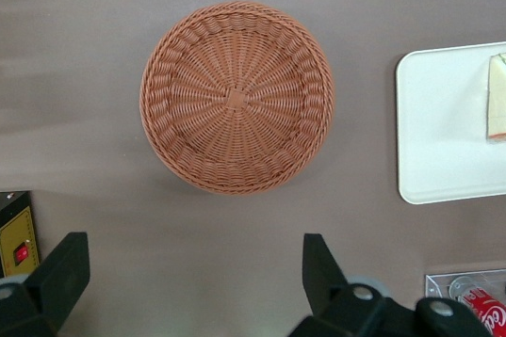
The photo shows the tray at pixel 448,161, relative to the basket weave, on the right.
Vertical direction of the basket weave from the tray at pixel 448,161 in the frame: up
